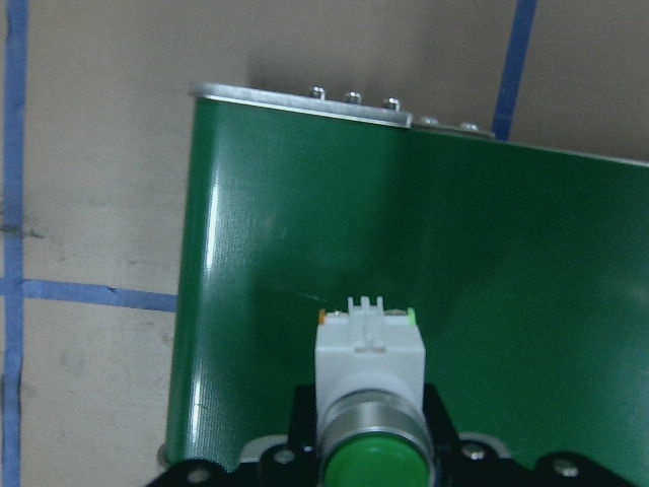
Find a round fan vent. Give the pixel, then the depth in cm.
Round fan vent not visible
camera to the point at (191, 368) distance pls
Report lengths in cm.
18.9
